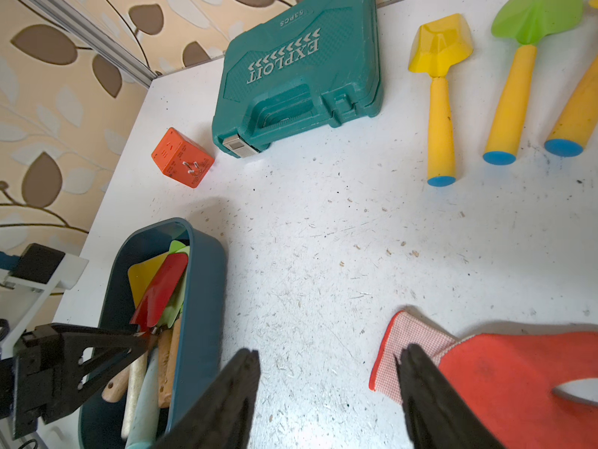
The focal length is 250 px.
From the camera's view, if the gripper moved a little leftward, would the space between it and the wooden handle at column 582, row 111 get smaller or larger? Larger
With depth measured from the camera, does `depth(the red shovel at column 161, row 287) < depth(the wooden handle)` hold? No
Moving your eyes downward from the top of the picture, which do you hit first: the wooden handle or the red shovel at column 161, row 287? The wooden handle
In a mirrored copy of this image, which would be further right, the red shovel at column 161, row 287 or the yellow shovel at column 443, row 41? The red shovel
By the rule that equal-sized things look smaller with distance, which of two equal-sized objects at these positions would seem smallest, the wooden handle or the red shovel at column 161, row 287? The red shovel
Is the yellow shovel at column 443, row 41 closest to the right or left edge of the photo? Right
